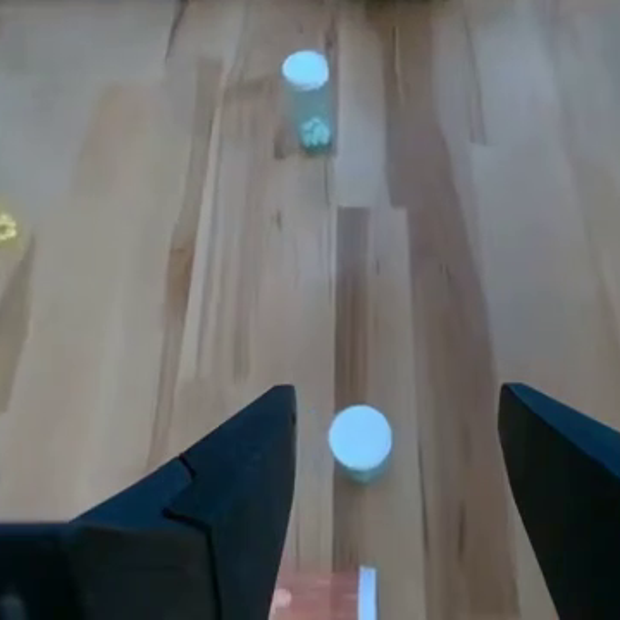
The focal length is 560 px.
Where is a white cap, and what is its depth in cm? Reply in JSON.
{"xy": [305, 71], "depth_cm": 32.3}
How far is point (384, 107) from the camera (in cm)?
38.7
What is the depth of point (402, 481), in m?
0.284
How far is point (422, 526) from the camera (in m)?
0.276
